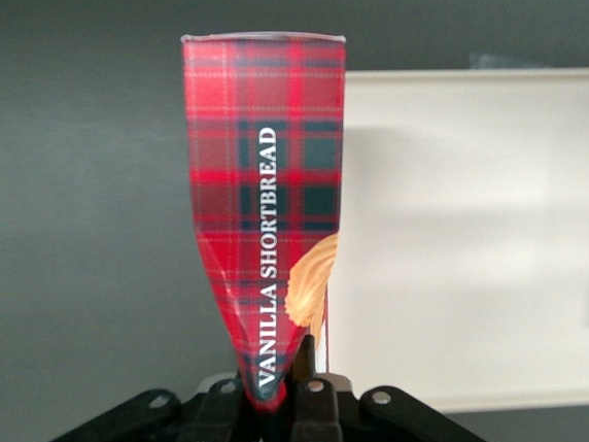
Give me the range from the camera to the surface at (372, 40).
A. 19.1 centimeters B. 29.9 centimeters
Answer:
B
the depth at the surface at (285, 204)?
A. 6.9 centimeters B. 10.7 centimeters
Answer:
B
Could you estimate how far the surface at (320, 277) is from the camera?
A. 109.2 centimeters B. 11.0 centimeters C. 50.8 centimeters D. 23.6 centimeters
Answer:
B
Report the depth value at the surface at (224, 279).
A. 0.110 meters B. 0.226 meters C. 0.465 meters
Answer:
A
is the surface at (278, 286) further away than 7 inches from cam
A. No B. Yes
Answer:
A
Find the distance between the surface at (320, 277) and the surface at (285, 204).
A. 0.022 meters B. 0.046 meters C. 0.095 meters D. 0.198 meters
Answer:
A
